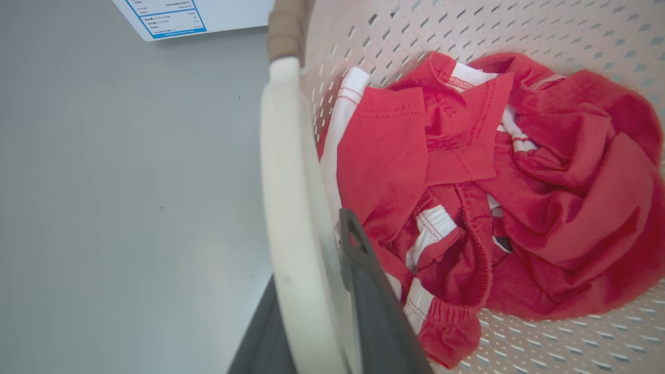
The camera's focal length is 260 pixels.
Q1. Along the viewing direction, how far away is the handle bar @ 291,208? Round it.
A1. 6 centimeters

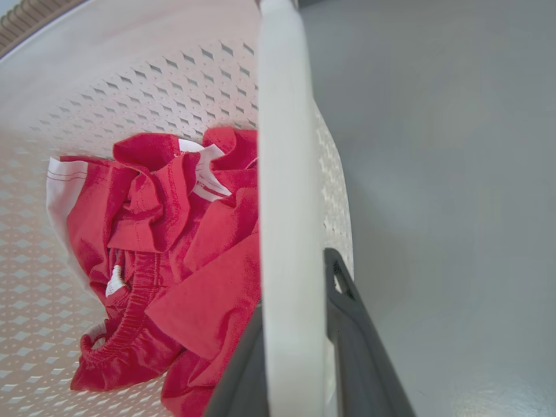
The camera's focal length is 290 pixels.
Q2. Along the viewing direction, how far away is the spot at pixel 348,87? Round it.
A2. 20 centimeters

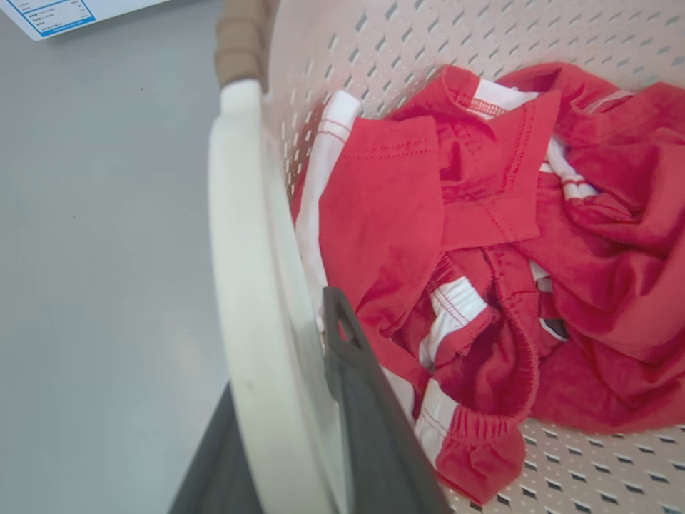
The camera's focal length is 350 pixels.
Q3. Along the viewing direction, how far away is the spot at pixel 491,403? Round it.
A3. 17 centimeters

